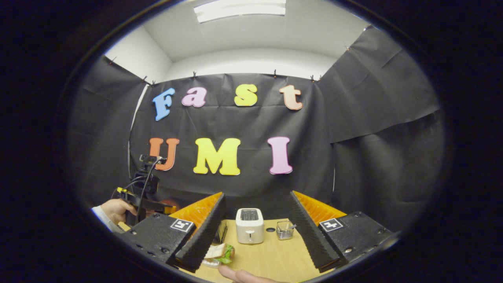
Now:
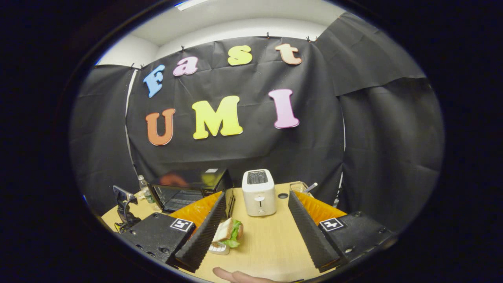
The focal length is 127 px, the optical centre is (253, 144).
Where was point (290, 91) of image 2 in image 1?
[287, 139]
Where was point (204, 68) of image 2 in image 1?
[211, 104]
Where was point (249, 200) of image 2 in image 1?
[240, 232]
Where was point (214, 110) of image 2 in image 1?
[216, 149]
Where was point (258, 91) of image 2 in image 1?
[258, 136]
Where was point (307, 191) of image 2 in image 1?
[292, 227]
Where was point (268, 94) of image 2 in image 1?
[267, 141]
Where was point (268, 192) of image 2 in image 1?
[257, 227]
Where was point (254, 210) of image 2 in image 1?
[244, 239]
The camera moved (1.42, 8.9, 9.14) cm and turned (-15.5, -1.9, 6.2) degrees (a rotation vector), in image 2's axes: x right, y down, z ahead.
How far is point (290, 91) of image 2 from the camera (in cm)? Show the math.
Same point in image 1: (287, 139)
Lens distortion: too large to triangulate
Depth ≈ 76.0 cm
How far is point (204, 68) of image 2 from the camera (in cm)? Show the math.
Same point in image 1: (211, 104)
Lens distortion: too large to triangulate
Depth ≈ 78.7 cm
